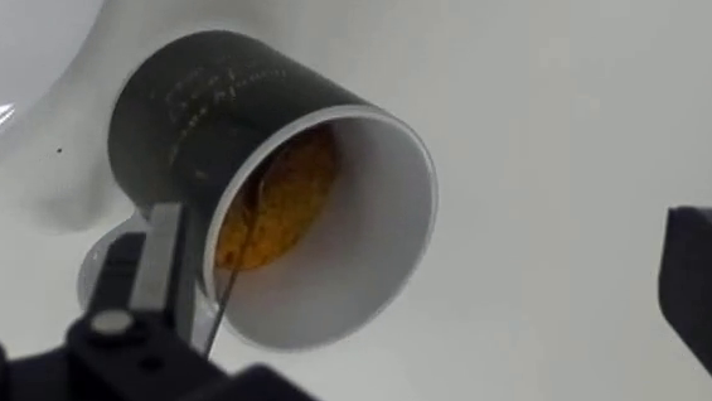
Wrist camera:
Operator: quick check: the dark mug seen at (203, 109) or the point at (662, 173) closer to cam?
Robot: the dark mug seen at (203, 109)
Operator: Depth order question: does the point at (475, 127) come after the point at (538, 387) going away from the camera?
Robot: no
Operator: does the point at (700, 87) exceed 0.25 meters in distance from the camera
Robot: yes
